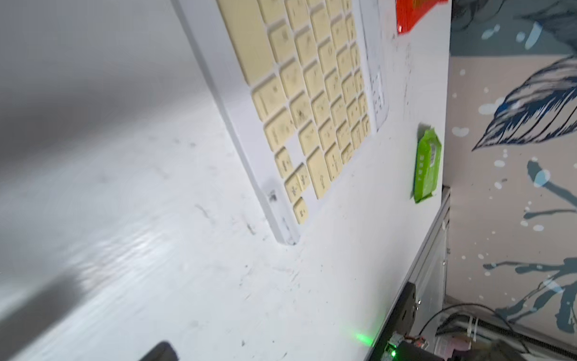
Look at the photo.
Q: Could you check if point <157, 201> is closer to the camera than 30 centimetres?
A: Yes.
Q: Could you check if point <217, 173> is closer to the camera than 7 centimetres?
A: No.
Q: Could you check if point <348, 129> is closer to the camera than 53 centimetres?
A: Yes.
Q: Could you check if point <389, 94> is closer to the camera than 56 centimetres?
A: Yes.
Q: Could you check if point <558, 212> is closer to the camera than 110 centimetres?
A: Yes.
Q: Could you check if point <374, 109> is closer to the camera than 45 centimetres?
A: Yes.
